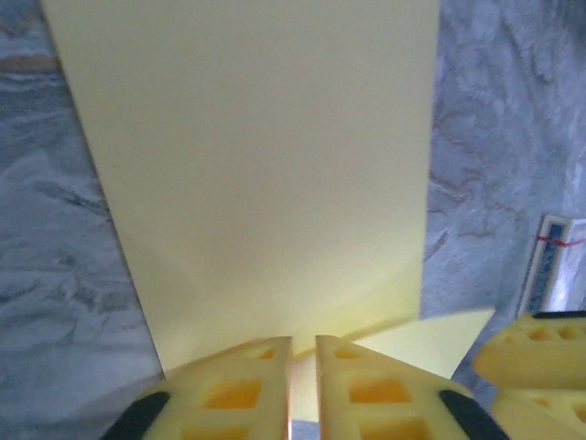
tcp to the paper plane at [257, 165] along the approach axis, how far 1.2 cm along the approach axis.
Give me the range from the camera to the small printed card at [550, 266]. Estimated at 25.5 cm.
To center the gripper on the paper plane at [257, 165], go left or right? Left.
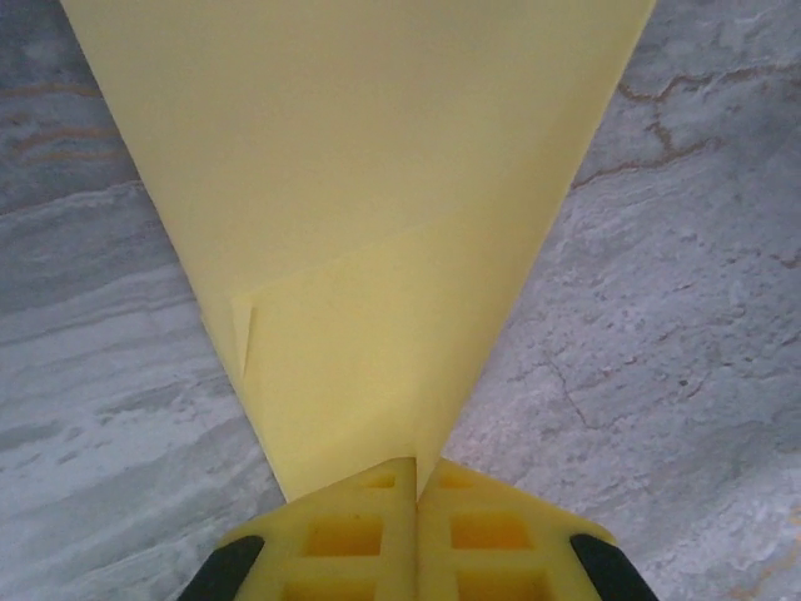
tcp to the yellow paper at [377, 188] along the approach axis, how far 2.8 cm along the approach axis.
